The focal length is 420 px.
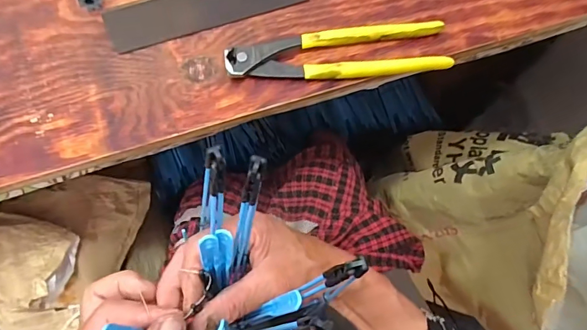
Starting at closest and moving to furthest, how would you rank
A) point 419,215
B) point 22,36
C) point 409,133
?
point 22,36
point 419,215
point 409,133

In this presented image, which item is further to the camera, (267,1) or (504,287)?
(504,287)

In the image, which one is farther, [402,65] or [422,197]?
[422,197]

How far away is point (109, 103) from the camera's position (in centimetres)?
37.9

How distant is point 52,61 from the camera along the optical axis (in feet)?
1.302

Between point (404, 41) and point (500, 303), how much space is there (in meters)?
0.568

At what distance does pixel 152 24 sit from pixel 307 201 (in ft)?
0.996

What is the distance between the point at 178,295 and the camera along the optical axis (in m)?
0.278

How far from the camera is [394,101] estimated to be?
3.220 ft

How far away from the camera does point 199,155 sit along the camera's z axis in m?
0.961

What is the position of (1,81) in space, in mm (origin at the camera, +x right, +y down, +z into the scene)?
(-270, -77, 388)

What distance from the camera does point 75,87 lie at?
0.388 m

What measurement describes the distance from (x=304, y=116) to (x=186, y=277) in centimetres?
76.1

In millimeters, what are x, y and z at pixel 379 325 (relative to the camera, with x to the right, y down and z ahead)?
(68, 128, 332)

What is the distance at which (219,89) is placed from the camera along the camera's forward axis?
15.04 inches

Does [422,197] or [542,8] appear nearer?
[542,8]

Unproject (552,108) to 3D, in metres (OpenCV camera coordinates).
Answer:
(0.633, -0.137, 1.019)

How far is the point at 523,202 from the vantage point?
62.5cm

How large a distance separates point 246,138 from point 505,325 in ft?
2.004

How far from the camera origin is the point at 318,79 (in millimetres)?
383

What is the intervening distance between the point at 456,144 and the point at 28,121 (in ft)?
2.396

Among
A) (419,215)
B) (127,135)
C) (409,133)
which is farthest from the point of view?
(409,133)

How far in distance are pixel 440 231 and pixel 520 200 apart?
0.787ft
